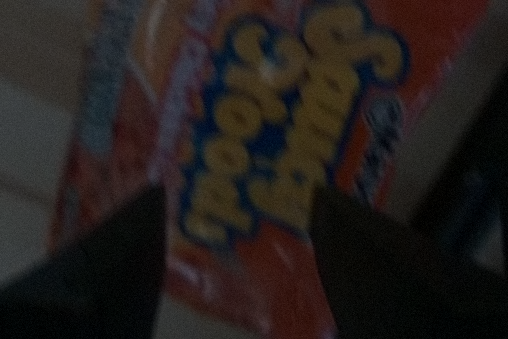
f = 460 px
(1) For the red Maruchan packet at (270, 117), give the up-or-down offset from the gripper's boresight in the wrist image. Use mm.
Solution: 9 up
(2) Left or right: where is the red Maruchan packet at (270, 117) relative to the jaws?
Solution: right
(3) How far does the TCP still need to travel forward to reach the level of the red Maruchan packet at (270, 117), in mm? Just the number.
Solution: 35
